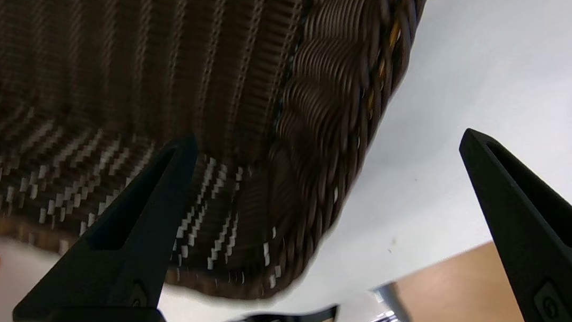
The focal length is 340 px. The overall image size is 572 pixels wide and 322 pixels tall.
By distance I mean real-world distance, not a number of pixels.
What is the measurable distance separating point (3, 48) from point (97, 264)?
9.38 inches

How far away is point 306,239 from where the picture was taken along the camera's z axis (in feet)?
0.537

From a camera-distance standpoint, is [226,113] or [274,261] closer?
[274,261]

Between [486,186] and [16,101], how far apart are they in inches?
11.40

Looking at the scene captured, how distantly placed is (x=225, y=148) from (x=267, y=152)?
0.030 m

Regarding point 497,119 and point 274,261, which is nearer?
point 274,261

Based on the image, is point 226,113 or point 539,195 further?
point 226,113

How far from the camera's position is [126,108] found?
0.239 m

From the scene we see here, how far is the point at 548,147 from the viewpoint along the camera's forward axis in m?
0.236

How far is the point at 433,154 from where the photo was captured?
0.800ft

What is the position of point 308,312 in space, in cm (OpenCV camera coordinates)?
(2.0, 12.9, 29.3)

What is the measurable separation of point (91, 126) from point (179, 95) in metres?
0.070

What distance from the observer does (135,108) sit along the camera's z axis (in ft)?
0.780

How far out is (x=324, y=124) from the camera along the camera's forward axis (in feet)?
0.547

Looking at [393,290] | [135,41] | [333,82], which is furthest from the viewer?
[393,290]

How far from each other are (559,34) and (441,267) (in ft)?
0.608

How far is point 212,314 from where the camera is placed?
30.2 cm

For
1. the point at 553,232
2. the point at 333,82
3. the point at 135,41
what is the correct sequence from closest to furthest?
the point at 553,232
the point at 333,82
the point at 135,41

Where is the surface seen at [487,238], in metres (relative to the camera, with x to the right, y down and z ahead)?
(0.157, 0.060, 0.261)

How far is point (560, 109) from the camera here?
0.227 meters

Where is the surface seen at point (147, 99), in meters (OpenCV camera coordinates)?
(-0.094, -0.042, 0.235)

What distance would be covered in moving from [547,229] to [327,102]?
108mm

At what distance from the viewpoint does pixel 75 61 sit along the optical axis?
23.1 cm
